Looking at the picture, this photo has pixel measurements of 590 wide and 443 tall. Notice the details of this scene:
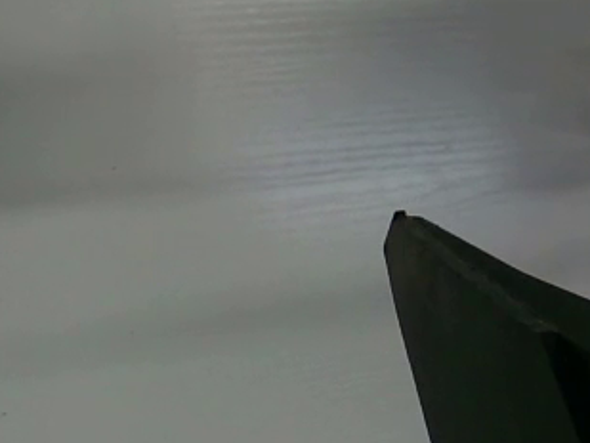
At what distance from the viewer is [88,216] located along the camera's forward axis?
0.901 feet

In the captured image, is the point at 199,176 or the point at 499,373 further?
the point at 199,176

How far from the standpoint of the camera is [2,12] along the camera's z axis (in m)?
0.232

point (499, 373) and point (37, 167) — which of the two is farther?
point (37, 167)

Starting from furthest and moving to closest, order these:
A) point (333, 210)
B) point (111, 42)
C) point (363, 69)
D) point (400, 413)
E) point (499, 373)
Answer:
point (400, 413), point (333, 210), point (363, 69), point (111, 42), point (499, 373)

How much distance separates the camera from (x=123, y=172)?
270 millimetres

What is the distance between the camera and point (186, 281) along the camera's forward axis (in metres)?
0.300

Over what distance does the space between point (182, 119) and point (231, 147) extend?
0.022 m

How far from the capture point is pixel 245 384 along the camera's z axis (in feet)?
1.089

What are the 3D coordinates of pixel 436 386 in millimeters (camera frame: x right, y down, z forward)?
(23, 27, 130)

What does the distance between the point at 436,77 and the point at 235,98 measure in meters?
0.077

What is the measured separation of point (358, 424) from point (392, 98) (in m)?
0.157

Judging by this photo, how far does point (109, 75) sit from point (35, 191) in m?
0.052

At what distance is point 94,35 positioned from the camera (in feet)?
0.800

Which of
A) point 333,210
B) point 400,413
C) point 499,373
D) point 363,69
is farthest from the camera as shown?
point 400,413

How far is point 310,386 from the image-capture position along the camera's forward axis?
342 millimetres

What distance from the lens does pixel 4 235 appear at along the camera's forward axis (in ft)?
0.882

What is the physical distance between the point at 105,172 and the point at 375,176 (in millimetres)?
105

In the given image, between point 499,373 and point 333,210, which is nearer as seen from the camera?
point 499,373

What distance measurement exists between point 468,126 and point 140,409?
0.179 metres

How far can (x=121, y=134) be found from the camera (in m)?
0.263

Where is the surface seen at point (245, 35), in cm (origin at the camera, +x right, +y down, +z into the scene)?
(-1.7, -6.5, 25.9)

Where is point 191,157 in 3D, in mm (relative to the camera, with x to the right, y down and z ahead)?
(-38, -24, 275)
